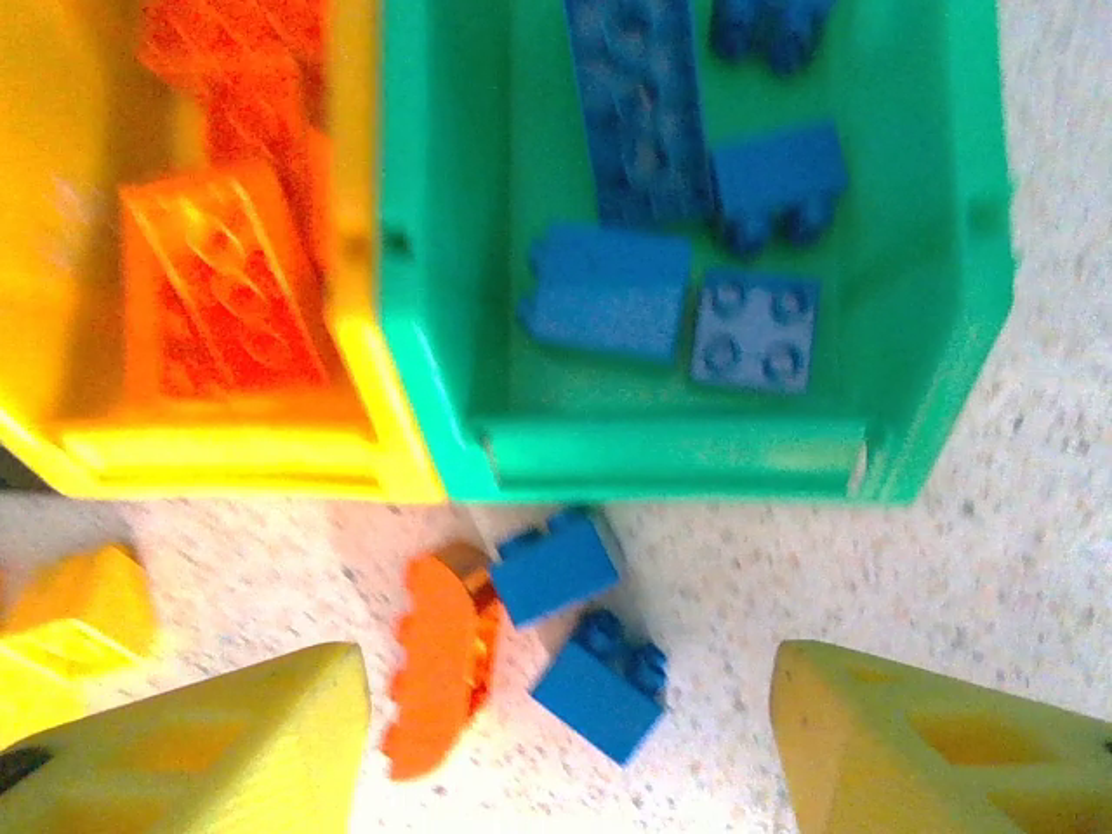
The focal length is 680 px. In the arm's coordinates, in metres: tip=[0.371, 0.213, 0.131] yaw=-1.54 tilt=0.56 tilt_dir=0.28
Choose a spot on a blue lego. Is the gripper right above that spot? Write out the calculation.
Blue lego: at (603, 685)
Spot straight below the gripper: (618, 583)
Gap right in the picture ≈ -0.004 m
Gap up in the picture ≈ -0.027 m
Picture right, in the arm's axes = (cos(yaw), sin(yaw)) = (cos(-1.54), sin(-1.54)) = (0.031, -1.000)
Picture up, in the arm's axes = (-sin(yaw), cos(yaw)) = (1.000, 0.031)
Move = gap right * picture right + gap up * picture up = -0.004 * (0.031, -1.000) + (-0.027) * (1.000, 0.031) = (-0.027, 0.003) m
New position = tip + move = (0.371, 0.213) + (-0.027, 0.003) = (0.344, 0.216) m
Length of the move = sqrt((-0.027)^2 + 0.003^2) = 0.027 m
Lined up (within 0.02 m)? 0.027 >= 0.02, so no
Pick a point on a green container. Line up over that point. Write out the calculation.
Green container: at (527, 421)
Spot straight below the gripper: (618, 583)
Gap right in the picture ≈ -0.020 m
Gap up in the picture ≈ 0.041 m
Picture right, in the arm's axes = (cos(yaw), sin(yaw)) = (cos(-1.54), sin(-1.54)) = (0.031, -1.000)
Picture up, in the arm's axes = (-sin(yaw), cos(yaw)) = (1.000, 0.031)
Move = gap right * picture right + gap up * picture up = -0.020 * (0.031, -1.000) + 0.041 * (1.000, 0.031) = (0.040, 0.021) m
New position = tip + move = (0.371, 0.213) + (0.040, 0.021) = (0.411, 0.234) m
Length of the move = sqrt(0.040^2 + 0.021^2) = 0.045 m
Lined up already (within 0.02 m)? 0.045 >= 0.02, so no
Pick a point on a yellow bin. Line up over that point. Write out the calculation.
Yellow bin: at (91, 122)
Spot straight below the gripper: (618, 583)
Gap right in the picture ≈ -0.154 m
Gap up in the picture ≈ 0.134 m
Picture right, in the arm's axes = (cos(yaw), sin(yaw)) = (cos(-1.54), sin(-1.54)) = (0.031, -1.000)
Picture up, in the arm's axes = (-sin(yaw), cos(yaw)) = (1.000, 0.031)
Move = gap right * picture right + gap up * picture up = -0.154 * (0.031, -1.000) + 0.134 * (1.000, 0.031) = (0.129, 0.158) m
New position = tip + move = (0.371, 0.213) + (0.129, 0.158) = (0.500, 0.371) m
Length of the move = sqrt(0.129^2 + 0.158^2) = 0.204 m
Lined up already (within 0.02 m)? 0.204 >= 0.02, so no
